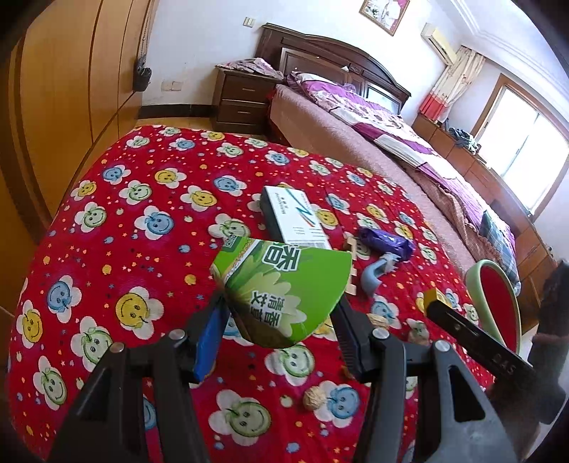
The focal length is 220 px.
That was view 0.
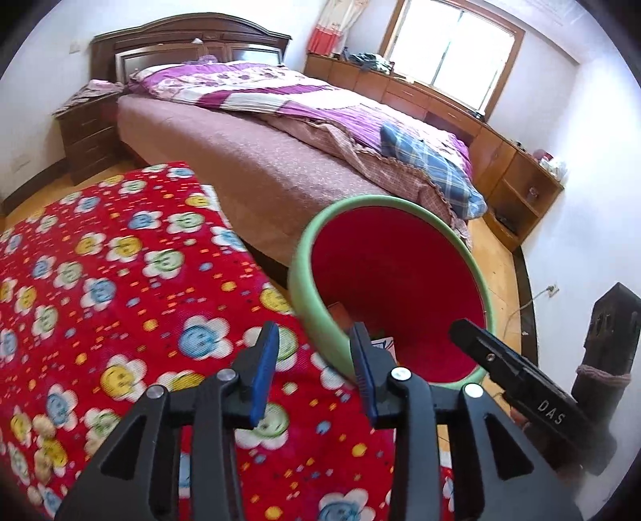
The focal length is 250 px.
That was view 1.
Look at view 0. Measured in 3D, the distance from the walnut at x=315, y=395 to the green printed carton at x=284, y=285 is 9.2 centimetres.
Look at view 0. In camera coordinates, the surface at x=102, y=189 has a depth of 18.0 centimetres.
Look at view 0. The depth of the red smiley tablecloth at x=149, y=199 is 19.5 centimetres.
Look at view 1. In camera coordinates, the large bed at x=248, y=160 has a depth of 62.0 centimetres.
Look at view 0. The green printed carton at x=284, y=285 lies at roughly 8.7 centimetres from the camera.
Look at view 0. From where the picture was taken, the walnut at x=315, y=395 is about 11.5 centimetres away.
